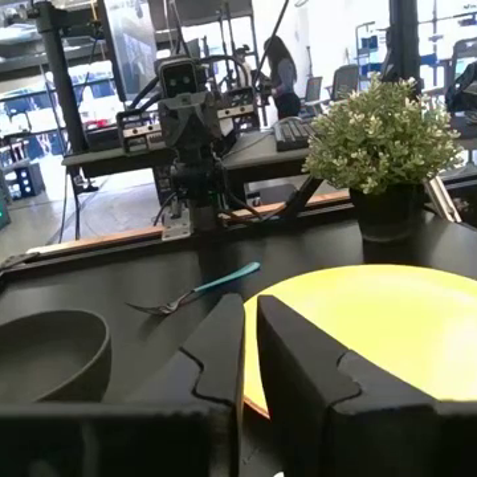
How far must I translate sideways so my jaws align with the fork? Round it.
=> Left 7 cm.
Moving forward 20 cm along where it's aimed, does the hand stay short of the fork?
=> Yes.
